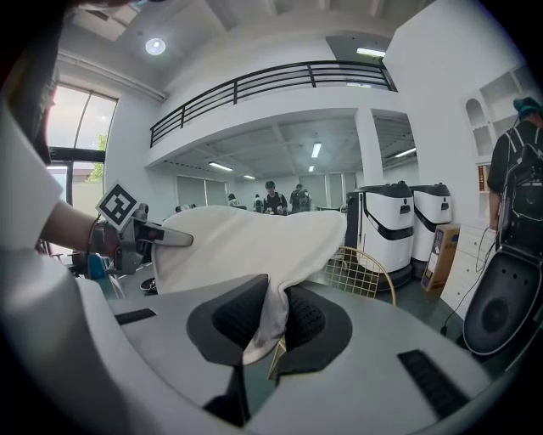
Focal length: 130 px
- farthest of the spot at column 366, row 195 and the spot at column 333, row 202: The spot at column 333, row 202.
- farthest of the spot at column 171, row 203 and the spot at column 379, row 249: The spot at column 171, row 203.
- farthest of the spot at column 174, row 175 and the spot at column 196, row 114: The spot at column 174, row 175.
- measured distance the spot at column 379, row 249 to the spot at column 366, row 195: 0.53 m.
- viewer distance to the spot at column 353, row 188: 5.81 m.
